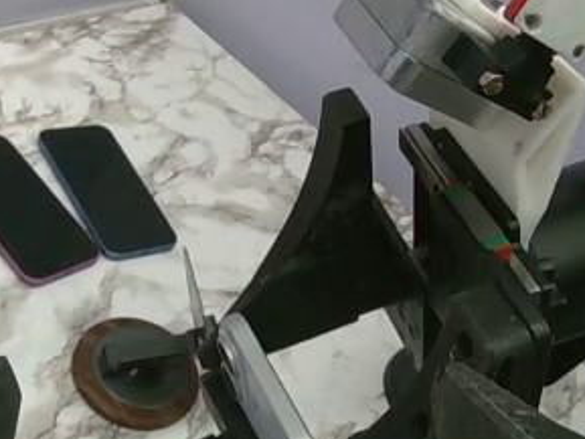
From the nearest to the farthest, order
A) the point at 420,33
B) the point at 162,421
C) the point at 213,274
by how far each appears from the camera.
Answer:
the point at 420,33 < the point at 162,421 < the point at 213,274

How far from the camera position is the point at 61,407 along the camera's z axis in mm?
517

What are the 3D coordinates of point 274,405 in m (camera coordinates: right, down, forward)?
(-0.006, 0.063, 0.266)

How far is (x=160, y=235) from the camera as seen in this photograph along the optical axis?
2.188 feet

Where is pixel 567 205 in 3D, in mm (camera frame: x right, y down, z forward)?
(86, -4, 253)

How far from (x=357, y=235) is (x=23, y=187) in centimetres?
41.7

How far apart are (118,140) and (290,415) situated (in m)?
0.523

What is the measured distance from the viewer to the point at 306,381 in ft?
2.082

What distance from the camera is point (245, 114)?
2.850 feet

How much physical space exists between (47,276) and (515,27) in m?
0.461

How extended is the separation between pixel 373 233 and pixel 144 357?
291 millimetres

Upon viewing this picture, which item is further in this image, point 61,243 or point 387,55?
point 61,243

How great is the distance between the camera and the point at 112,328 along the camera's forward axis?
1.876 ft

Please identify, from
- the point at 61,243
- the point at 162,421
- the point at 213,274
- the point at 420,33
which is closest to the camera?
the point at 420,33

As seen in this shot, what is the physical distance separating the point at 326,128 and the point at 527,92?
0.284ft

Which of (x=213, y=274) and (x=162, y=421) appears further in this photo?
(x=213, y=274)

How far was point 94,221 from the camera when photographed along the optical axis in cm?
64.3

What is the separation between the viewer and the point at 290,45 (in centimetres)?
93.7

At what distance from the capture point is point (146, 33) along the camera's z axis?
89.4 centimetres

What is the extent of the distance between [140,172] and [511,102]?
0.551 meters

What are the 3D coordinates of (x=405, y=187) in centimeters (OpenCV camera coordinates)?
(12.4, -3.4, 89.2)

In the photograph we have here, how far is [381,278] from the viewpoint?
31.4cm
